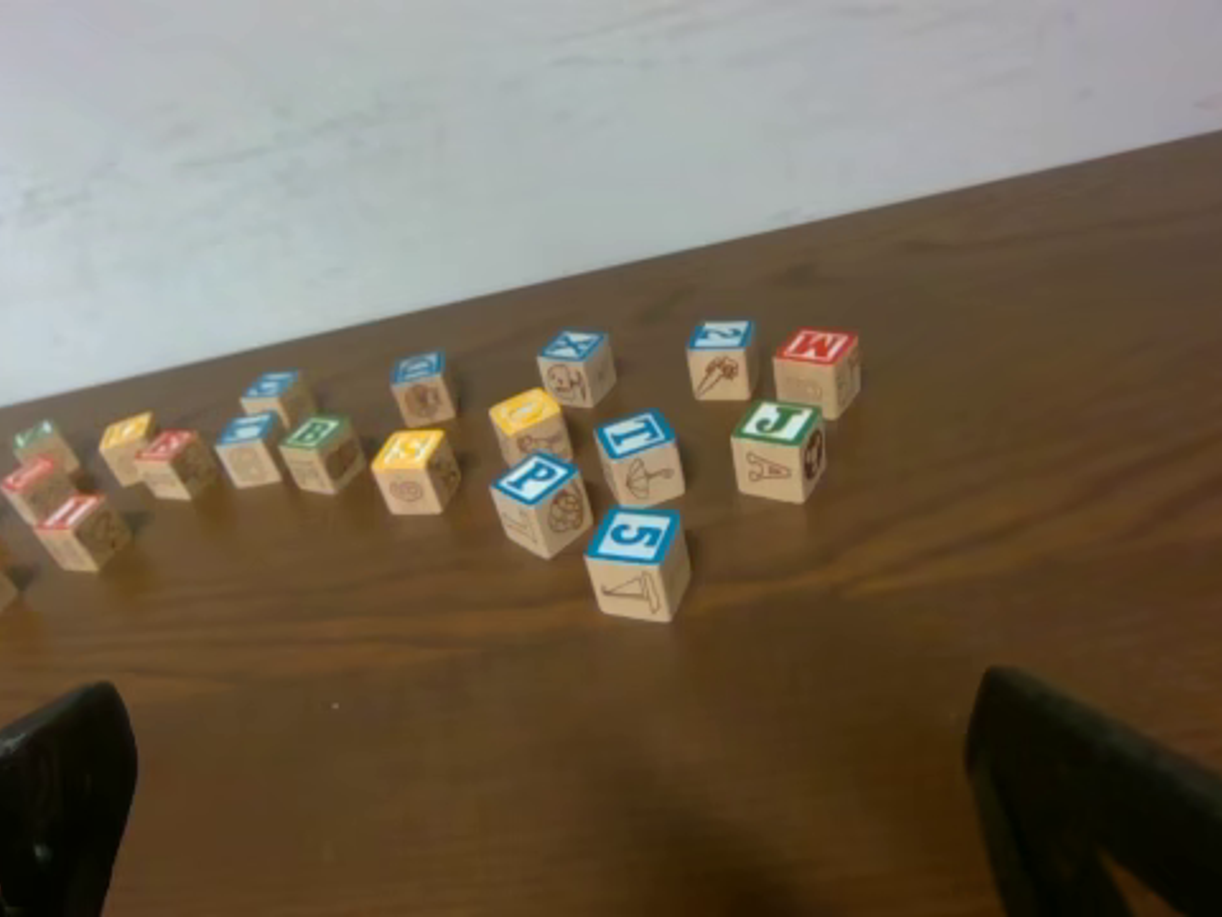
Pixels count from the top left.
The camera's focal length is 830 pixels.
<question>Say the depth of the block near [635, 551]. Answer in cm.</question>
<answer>Approximately 30.4 cm.</answer>
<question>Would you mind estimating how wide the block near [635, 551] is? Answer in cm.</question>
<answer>Approximately 3.8 cm.</answer>
